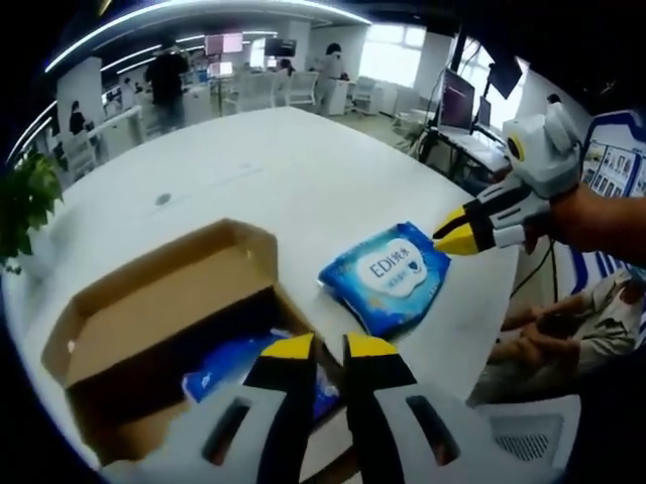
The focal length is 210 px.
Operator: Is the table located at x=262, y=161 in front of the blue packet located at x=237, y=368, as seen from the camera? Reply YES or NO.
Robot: NO
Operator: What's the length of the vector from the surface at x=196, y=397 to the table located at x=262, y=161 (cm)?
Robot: 49.3 centimetres
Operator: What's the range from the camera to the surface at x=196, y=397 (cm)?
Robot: 11.3 centimetres
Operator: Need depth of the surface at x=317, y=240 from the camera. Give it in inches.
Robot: 12.7 inches
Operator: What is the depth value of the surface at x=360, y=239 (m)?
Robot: 0.337 metres
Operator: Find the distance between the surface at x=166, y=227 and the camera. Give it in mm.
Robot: 296 millimetres
